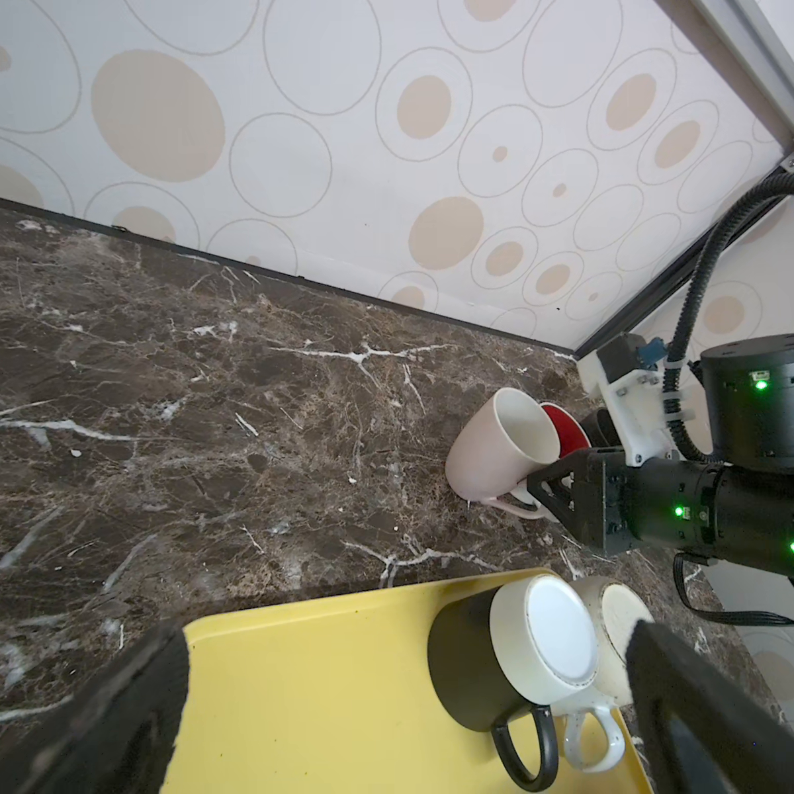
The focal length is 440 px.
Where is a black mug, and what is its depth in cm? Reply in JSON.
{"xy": [510, 638], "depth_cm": 29.3}
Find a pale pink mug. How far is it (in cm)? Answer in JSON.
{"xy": [505, 444], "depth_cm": 39.8}
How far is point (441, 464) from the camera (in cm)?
48.3
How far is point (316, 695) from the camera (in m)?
0.294
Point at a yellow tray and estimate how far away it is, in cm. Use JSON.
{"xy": [311, 709], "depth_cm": 28.8}
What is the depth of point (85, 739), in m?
0.065
